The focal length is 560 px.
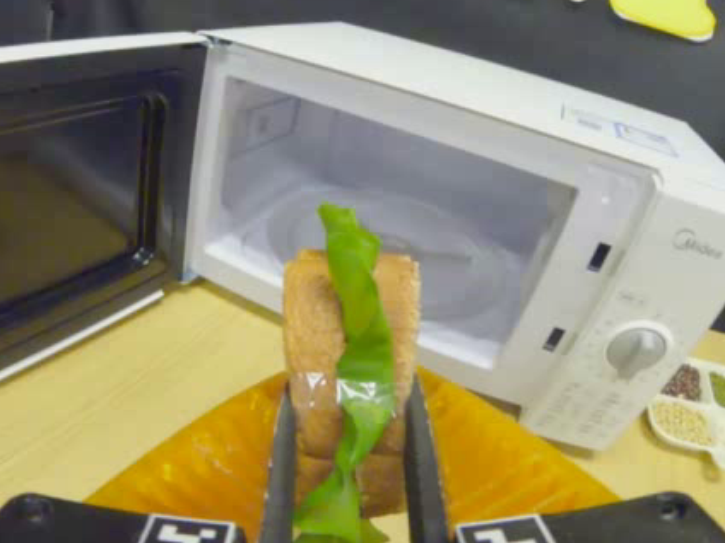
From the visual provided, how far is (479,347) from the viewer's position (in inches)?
17.20

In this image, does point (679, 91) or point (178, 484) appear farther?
point (679, 91)

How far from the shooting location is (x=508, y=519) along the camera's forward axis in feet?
0.259

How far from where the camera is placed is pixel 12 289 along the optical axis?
12.72 inches

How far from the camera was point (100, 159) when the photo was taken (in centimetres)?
34.6

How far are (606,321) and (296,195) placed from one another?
1.267ft

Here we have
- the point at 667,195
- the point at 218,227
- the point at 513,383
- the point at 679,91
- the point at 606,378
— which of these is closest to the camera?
the point at 667,195

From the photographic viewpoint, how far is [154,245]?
0.431m

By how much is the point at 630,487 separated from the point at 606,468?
2.9cm

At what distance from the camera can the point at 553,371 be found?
1.254 ft

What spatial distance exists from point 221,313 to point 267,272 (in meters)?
0.059

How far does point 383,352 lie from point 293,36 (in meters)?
0.428

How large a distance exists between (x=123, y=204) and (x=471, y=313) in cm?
30.6

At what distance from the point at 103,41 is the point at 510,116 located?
0.284 m

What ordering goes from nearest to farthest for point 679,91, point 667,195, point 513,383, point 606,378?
point 667,195 < point 606,378 < point 513,383 < point 679,91

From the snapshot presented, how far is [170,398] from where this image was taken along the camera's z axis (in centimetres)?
37.1

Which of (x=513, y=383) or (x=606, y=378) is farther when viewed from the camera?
(x=513, y=383)

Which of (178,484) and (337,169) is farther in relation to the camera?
(337,169)

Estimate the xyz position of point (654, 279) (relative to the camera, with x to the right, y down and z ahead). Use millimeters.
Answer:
(178, 14, 303)

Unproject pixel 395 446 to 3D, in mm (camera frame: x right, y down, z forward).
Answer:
(8, 49, 127)

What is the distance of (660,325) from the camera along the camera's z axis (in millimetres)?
315

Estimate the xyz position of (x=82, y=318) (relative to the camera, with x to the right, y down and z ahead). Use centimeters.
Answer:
(-21.2, 5.0, 38.4)

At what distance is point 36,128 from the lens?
0.929ft
